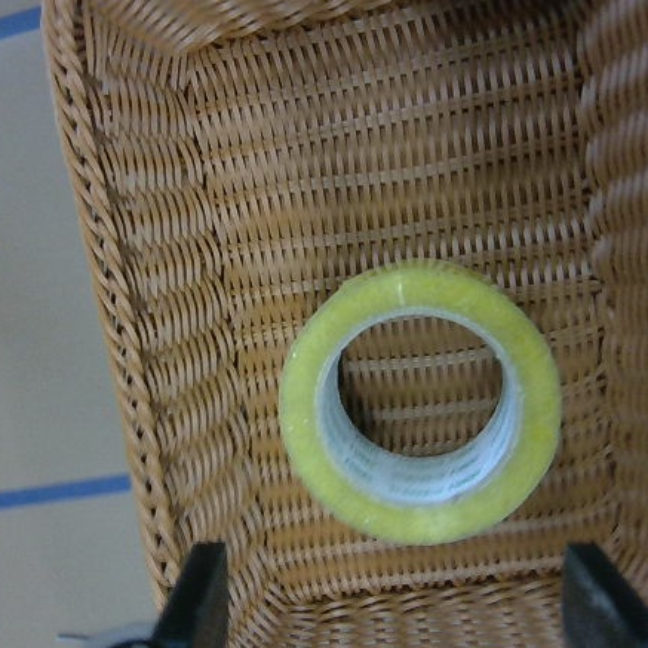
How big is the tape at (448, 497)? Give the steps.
Real size ≈ 11.3 cm
Edges: (321, 307), (518, 504)
Size in pixels = √((518 - 321)² + (504 - 307)²) = 279 px
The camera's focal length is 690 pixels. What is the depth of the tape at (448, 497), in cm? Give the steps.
Depth = focal length × real size / size in pixels = 690 × 11.3 / 279 = 27.9 cm
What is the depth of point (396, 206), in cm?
31.4
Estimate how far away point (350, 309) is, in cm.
27.3
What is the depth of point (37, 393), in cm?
36.5
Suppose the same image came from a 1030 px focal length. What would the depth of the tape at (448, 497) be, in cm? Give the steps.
Depth = focal length × real size / size in pixels = 1030 × 11.3 / 279 = 41.7 cm
